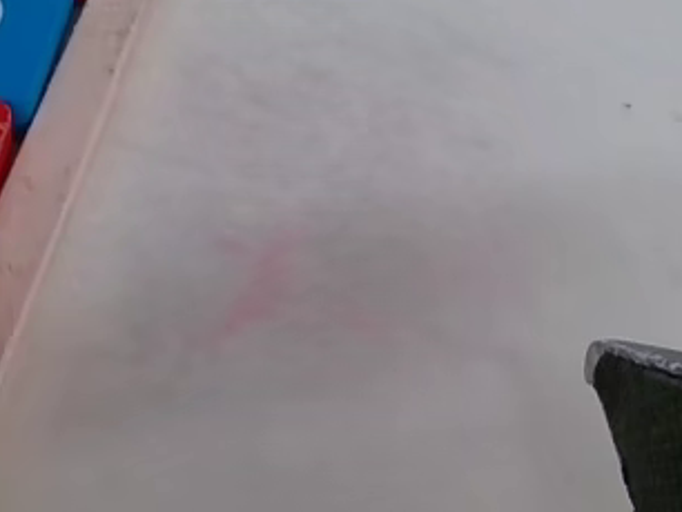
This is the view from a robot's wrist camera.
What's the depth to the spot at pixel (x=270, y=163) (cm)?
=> 15.1 cm.
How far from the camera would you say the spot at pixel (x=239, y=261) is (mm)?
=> 138 mm.
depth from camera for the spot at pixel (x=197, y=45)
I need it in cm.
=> 15.9 cm.
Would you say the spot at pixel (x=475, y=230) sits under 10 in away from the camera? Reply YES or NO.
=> YES.
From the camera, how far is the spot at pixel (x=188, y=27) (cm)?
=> 16.1 cm.
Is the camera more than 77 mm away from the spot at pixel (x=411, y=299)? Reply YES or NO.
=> YES.
